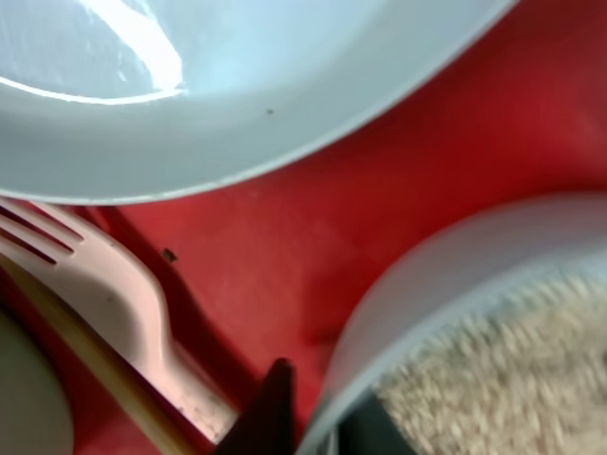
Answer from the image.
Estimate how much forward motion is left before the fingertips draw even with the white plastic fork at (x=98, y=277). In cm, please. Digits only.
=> 1.4
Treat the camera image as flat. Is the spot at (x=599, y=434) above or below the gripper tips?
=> below
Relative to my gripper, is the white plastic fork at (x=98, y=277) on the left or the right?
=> left
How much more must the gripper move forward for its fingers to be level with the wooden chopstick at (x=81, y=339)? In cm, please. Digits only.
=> 1.4
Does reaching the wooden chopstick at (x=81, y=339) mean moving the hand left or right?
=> left
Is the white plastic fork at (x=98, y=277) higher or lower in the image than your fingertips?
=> higher
